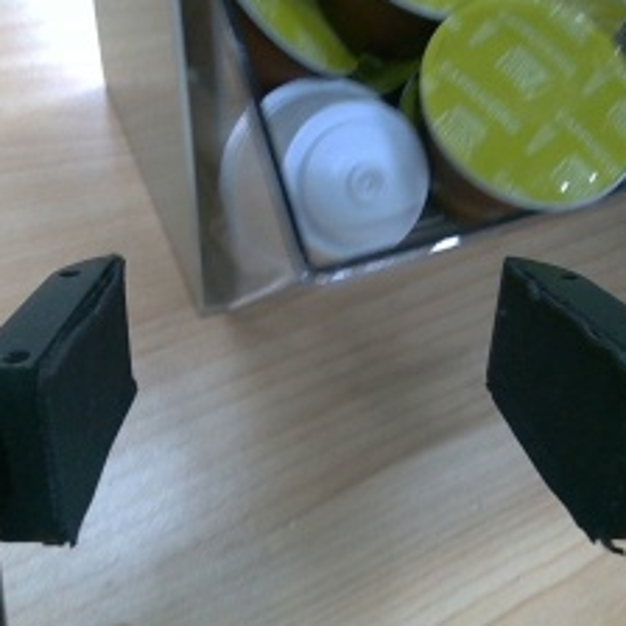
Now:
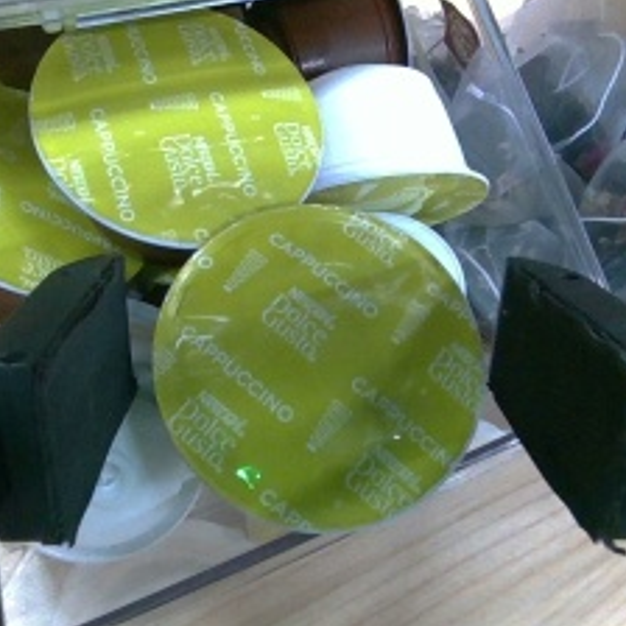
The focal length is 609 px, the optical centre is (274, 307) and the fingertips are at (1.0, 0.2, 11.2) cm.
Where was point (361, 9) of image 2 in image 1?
out of view
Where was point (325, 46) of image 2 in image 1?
out of view
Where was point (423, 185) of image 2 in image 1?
[589, 0]
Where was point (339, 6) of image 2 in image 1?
out of view
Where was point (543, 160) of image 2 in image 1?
out of view
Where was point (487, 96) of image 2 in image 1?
out of view
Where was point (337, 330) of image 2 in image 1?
[546, 80]
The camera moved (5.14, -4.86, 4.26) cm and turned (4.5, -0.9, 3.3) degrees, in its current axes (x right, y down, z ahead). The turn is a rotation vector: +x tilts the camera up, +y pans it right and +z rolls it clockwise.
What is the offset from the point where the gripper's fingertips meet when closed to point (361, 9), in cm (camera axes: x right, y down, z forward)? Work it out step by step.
Match in image 1: out of view, so can't triangulate
Depth by eye ≈ 14.5 cm
Right of the camera = (x − centre x) × depth ÷ focal length = (361 − 274) × 14.5 ÷ 609 = 2.1 cm
Down from the camera = (y − centre y) × depth ÷ focal length = (9 − 307) × 14.5 ÷ 609 = -7.1 cm
Offset = (right, down, depth) − fingertips = (2.1, -7.1, 14.5) − (1.0, 0.2, 11.2) = (1.1, -7.3, 3.3) cm
Between the fingers? no
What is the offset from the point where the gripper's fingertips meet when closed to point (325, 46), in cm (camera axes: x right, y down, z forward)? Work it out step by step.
Match in image 1: out of view, so can't triangulate
Depth by eye ≈ 14.0 cm
Right of the camera = (x − centre x) × depth ÷ focal length = (325 − 274) × 14.0 ÷ 609 = 1.2 cm
Down from the camera = (y − centre y) × depth ÷ focal length = (46 − 307) × 14.0 ÷ 609 = -6.0 cm
Offset = (right, down, depth) − fingertips = (1.2, -6.0, 14.0) − (1.0, 0.2, 11.2) = (0.2, -6.2, 2.8) cm
Between the fingers? no
